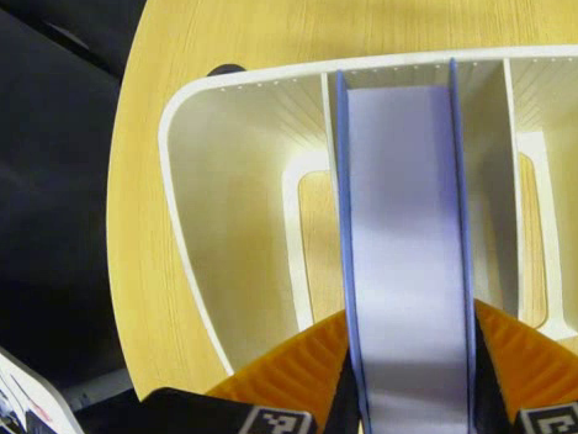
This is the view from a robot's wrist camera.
### how far away is point <309, 122> from the camera in this shot
Answer in a sentence.
From the look of it, point <309, 122> is 230mm from the camera.

### how far away is the wooden worktop at pixel <227, 19> from the camera in this shot
Answer in a sentence.
From the look of it, the wooden worktop at pixel <227, 19> is 353mm from the camera.

### how far away is point <206, 215> from the camera in this shot
Answer in a sentence.
From the look of it, point <206, 215> is 212mm from the camera.

### how far away is point <576, 408> from the camera in this shot
Answer in a sentence.
From the look of it, point <576, 408> is 61mm from the camera.

### how far away is point <240, 416> from the camera in this shot
Answer in a sentence.
From the look of it, point <240, 416> is 83mm from the camera.

### how far away is point <329, 3> from the camera in this shot
Answer in a sentence.
From the look of it, point <329, 3> is 321mm from the camera.

### how far between point <561, 96> and the wooden worktop at pixel <227, 19>
Answer in a sentence.
The real-world distance between point <561, 96> and the wooden worktop at pixel <227, 19> is approximately 327mm.

### Tell me the distance from the viewpoint to point <568, 340>. Answer in a sentence.
Seen from the camera, point <568, 340> lies at a depth of 270mm.

